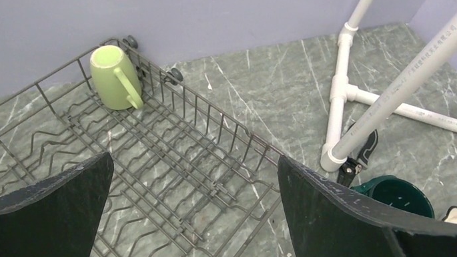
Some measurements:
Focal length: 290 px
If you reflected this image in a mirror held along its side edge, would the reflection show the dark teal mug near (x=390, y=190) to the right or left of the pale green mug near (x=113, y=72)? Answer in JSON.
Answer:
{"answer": "left"}
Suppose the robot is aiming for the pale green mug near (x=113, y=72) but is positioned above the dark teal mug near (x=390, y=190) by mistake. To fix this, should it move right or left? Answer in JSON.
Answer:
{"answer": "left"}
